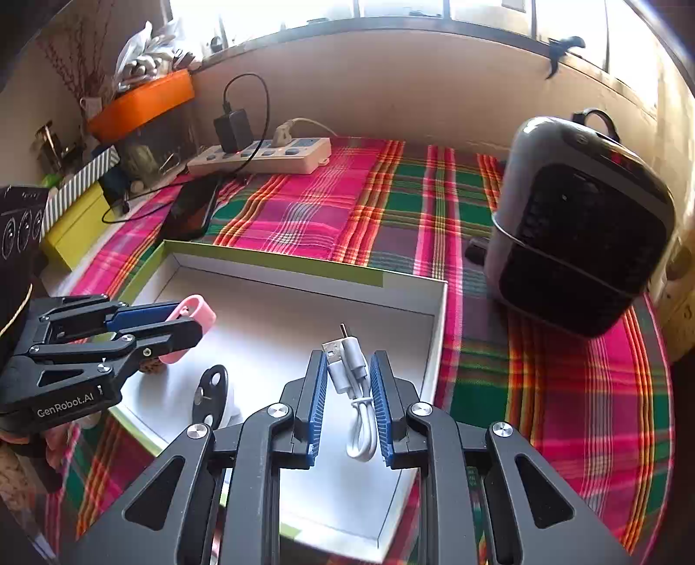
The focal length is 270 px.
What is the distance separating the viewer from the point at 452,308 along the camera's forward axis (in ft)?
0.57

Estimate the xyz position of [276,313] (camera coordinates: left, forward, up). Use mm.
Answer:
(49, 184, -15)

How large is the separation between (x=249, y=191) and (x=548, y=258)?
0.32 meters

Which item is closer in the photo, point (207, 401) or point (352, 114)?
point (207, 401)

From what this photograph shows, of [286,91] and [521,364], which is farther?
[286,91]

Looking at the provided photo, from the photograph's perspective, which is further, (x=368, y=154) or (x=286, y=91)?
(x=286, y=91)

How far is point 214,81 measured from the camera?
375 mm

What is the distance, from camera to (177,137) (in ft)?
1.39

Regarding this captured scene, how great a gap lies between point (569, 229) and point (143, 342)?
22.9cm

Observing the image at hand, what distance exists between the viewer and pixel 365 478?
11.4cm

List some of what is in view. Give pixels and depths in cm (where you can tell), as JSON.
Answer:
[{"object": "pink hair clip", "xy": [198, 311], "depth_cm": 14.4}, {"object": "white power strip", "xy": [265, 159], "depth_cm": 31.9}, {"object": "black phone", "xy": [191, 213], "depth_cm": 27.8}, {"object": "folded white USB cable", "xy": [354, 387]}]

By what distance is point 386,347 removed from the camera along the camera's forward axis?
160mm

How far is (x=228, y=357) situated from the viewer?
16.6cm

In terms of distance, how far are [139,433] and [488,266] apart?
0.838 feet

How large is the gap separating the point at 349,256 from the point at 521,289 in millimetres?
134

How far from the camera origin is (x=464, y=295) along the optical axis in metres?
0.18

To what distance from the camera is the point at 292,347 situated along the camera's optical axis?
167 millimetres

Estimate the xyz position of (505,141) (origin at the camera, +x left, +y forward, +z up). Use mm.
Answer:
(-259, 324, 243)
